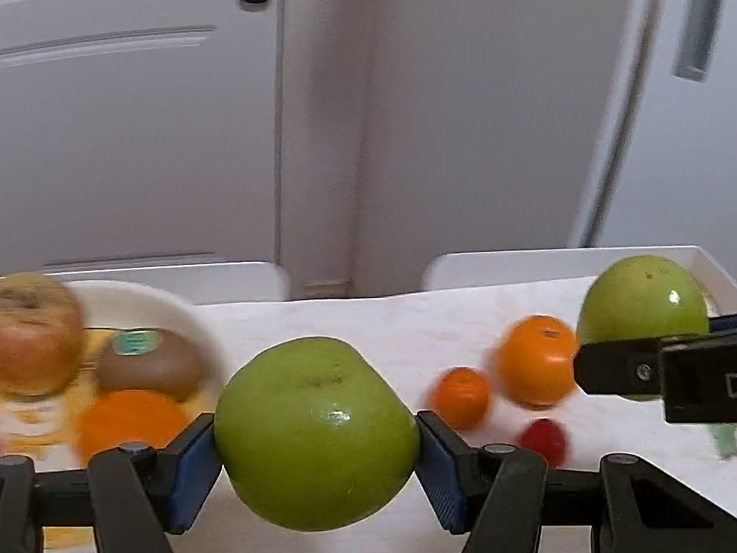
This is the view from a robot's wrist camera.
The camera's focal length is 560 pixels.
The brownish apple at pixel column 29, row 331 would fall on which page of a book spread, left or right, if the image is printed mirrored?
Right
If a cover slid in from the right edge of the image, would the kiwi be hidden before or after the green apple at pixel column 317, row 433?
After
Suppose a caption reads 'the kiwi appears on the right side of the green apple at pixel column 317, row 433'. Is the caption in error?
Yes
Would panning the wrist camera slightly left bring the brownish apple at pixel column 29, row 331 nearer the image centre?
Yes
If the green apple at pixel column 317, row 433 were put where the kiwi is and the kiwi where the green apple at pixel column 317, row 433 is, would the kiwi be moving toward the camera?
Yes
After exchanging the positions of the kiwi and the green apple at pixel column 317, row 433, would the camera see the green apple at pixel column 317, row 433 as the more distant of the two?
Yes
